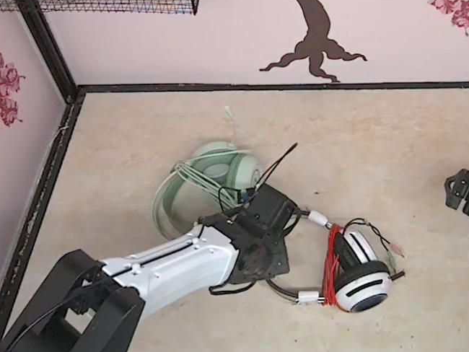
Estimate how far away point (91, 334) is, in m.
0.452
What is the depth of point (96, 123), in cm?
118.4
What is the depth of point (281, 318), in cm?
89.6
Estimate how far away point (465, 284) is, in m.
0.931
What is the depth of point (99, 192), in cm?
105.8
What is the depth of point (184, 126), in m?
1.183
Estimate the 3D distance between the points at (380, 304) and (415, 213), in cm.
21.5
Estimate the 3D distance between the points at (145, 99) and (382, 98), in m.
0.559
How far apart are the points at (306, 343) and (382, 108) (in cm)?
55.9
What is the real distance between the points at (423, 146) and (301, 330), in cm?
47.4
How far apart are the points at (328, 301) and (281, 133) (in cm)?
41.2
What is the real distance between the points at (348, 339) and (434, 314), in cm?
15.5
